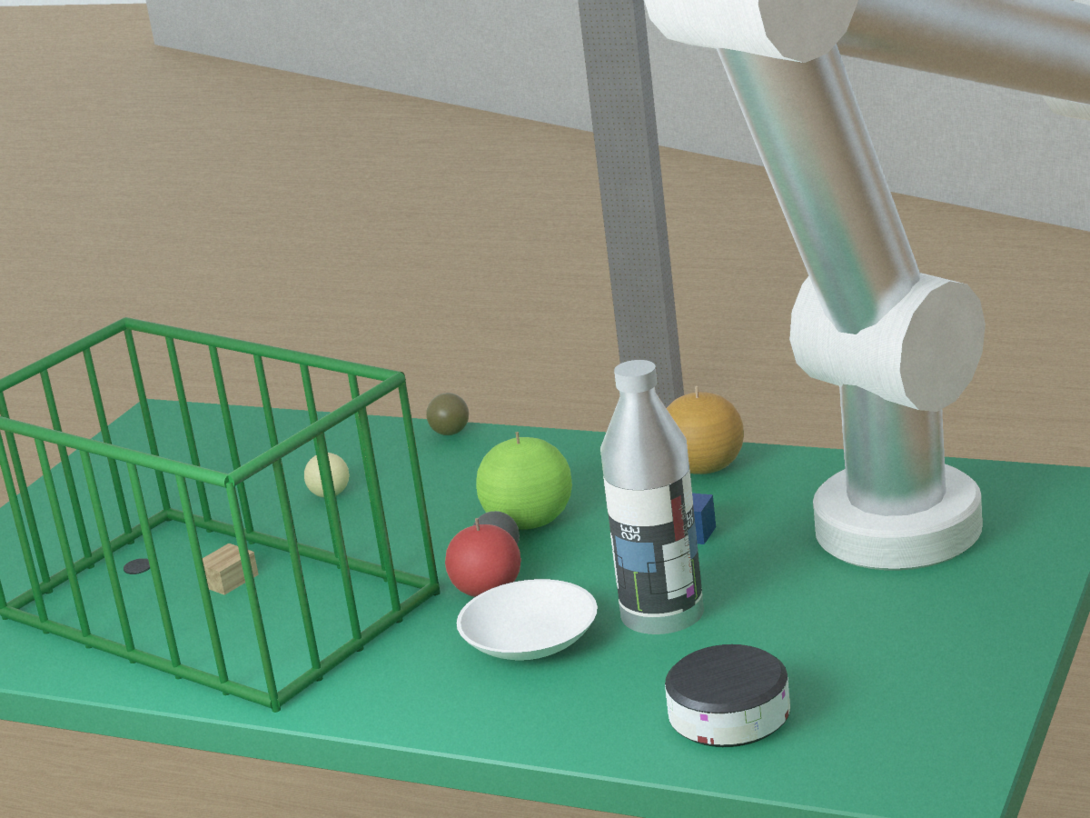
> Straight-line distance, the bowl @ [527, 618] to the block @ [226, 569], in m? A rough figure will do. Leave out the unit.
0.3
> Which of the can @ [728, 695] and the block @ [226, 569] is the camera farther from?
block
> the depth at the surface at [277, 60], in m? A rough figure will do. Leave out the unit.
6.1
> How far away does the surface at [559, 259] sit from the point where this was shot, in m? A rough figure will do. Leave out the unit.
4.4
